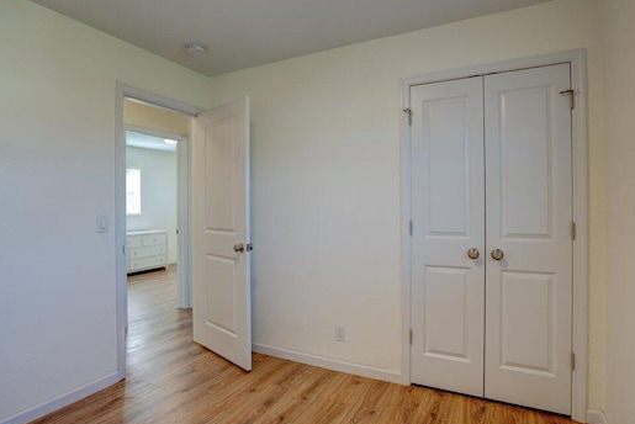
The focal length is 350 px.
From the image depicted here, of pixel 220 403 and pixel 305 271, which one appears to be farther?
pixel 305 271

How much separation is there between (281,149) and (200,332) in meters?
1.81

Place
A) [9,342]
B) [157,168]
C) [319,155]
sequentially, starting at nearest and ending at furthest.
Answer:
[9,342] < [319,155] < [157,168]

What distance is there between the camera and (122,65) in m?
2.52

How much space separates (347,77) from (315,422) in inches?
91.8

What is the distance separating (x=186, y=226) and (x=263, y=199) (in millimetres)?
1654

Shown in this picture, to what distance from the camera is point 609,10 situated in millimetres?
1807

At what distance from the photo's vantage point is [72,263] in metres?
2.22

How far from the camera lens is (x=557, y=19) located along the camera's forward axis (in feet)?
6.74

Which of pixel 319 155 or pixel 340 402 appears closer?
pixel 340 402

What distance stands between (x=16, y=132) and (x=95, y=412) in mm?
1722

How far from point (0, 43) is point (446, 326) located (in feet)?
10.3

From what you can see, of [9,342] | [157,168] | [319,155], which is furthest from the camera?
[157,168]

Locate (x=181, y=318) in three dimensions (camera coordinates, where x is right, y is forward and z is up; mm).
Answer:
(-1532, 3918, -1203)

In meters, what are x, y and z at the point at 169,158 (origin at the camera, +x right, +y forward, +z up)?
(-3.14, 7.37, 1.14)

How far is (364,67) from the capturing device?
8.47ft

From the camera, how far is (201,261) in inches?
125

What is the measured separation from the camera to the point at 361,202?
259 cm

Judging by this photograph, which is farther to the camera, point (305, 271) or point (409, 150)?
point (305, 271)

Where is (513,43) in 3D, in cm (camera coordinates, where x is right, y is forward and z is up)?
(120, 216, 103)

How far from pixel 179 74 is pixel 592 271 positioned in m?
3.27

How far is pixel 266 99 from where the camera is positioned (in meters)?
2.98

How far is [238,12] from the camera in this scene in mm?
2170
